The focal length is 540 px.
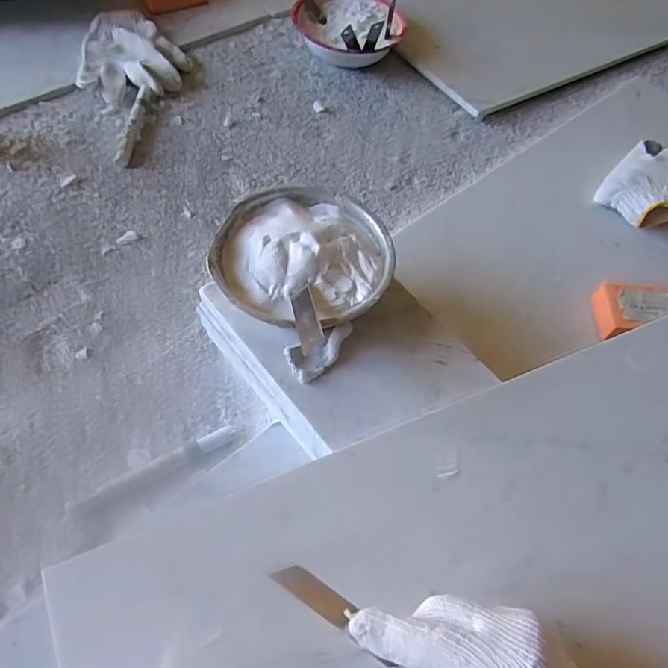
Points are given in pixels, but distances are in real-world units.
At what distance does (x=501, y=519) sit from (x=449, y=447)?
0.06 m

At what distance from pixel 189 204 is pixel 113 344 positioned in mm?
198

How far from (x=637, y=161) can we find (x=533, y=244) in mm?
199

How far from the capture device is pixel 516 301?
0.59 m

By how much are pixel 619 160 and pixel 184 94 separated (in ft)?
1.94

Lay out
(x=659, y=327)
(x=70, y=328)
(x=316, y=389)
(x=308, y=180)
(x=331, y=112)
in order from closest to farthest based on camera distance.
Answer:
(x=316, y=389), (x=659, y=327), (x=70, y=328), (x=308, y=180), (x=331, y=112)

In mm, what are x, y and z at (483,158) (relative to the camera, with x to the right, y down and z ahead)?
(201, -235, 728)

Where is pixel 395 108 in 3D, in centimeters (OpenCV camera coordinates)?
(8.7, -31.8, 77.0)

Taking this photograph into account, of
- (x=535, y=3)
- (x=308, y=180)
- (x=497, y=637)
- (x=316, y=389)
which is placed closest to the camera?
(x=497, y=637)

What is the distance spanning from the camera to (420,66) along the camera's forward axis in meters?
0.81

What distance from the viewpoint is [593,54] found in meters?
0.87

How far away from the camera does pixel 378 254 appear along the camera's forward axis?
458mm

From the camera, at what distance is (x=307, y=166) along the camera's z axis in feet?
2.27

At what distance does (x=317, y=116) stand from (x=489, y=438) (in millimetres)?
526

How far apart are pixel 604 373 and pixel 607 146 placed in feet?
1.48

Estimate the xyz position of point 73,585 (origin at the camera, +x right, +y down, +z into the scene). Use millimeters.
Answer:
(-160, 155, 327)

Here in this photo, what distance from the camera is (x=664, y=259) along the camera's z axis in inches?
25.24

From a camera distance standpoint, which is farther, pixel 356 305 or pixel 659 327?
pixel 659 327

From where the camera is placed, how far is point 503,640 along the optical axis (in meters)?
0.26

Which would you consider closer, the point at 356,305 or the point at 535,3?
the point at 356,305

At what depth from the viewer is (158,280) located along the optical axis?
1.896 ft

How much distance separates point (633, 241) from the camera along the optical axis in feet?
2.14

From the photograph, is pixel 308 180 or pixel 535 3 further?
pixel 535 3
